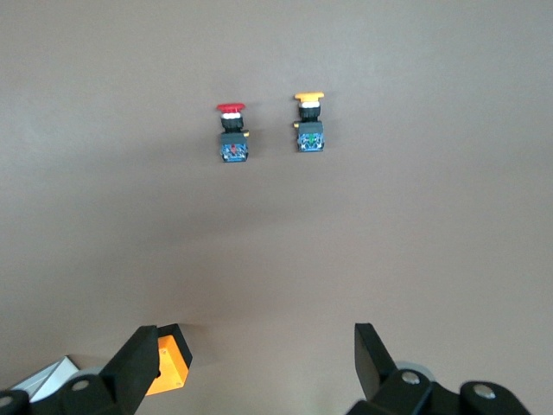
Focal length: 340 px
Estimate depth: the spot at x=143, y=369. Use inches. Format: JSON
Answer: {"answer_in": 5.2}
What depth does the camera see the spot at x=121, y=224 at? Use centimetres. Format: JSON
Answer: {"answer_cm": 51.4}
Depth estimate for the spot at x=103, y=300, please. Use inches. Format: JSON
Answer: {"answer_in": 21.7}
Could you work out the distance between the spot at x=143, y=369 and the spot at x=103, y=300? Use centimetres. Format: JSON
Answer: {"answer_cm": 49.1}
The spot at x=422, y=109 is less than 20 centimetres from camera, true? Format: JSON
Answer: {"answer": false}
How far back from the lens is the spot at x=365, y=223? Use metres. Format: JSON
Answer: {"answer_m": 0.514}
